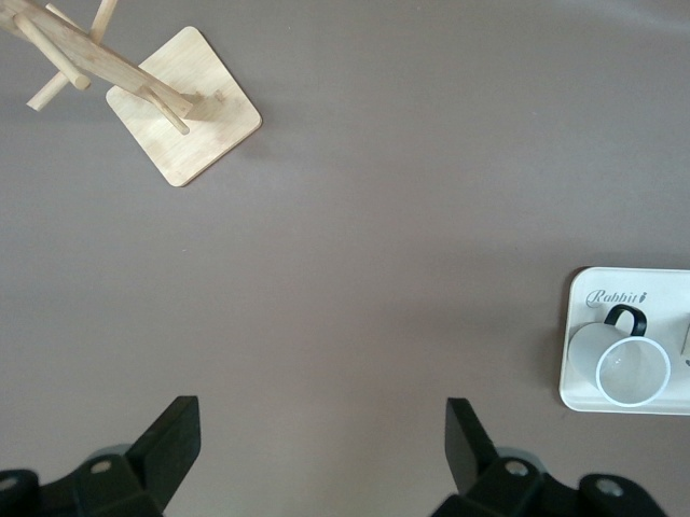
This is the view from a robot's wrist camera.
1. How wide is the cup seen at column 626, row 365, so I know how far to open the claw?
9.5 centimeters.
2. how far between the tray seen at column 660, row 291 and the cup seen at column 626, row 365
12.0 centimeters.
